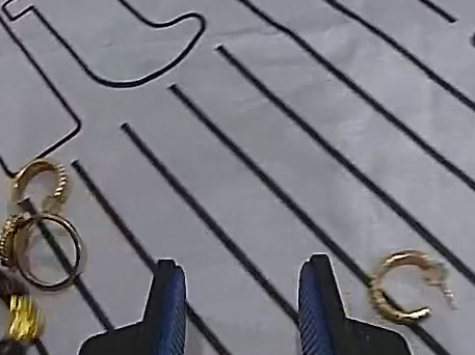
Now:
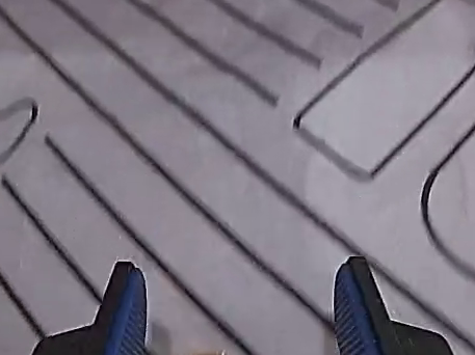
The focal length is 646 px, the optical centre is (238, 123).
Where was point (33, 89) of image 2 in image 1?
[198, 3]
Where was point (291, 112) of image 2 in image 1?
[468, 31]
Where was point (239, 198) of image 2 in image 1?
[426, 107]
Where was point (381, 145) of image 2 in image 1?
out of view
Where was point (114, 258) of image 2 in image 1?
[302, 162]
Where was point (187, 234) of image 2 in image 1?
[377, 139]
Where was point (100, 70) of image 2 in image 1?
out of view
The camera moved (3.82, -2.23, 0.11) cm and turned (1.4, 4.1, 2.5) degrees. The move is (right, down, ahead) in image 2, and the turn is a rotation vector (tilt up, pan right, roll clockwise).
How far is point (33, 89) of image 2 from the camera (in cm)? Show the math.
In image 1: (198, 3)
Lens distortion: too large to triangulate
Depth ~ 20.8 cm
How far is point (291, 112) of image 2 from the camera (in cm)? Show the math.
In image 1: (468, 31)
Lens distortion: too large to triangulate
Depth ~ 18.5 cm
